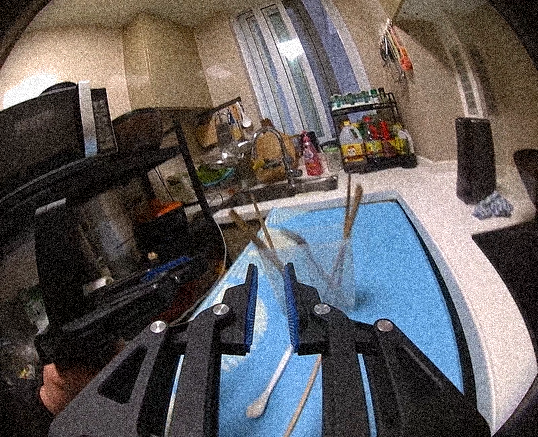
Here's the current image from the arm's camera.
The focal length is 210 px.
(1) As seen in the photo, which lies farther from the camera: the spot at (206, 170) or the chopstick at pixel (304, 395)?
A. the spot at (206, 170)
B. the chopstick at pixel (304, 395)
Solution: A
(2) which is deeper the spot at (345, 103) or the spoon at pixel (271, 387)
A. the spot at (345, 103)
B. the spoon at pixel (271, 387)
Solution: A
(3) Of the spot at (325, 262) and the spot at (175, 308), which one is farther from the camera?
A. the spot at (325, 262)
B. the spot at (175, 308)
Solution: B
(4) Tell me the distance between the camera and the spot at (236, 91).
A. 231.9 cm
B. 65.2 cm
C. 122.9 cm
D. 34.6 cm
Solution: C
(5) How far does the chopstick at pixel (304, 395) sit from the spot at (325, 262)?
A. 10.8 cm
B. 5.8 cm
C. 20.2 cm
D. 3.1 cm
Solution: C
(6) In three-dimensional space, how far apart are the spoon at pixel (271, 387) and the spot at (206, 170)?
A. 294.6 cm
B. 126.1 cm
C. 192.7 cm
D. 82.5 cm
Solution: B
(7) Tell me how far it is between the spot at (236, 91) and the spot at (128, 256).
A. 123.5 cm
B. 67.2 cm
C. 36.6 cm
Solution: A
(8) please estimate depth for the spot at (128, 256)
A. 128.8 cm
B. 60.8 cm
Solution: B
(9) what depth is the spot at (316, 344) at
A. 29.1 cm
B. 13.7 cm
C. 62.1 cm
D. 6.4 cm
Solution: D
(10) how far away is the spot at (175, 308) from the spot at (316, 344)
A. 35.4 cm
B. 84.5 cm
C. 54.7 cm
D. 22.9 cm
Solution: B
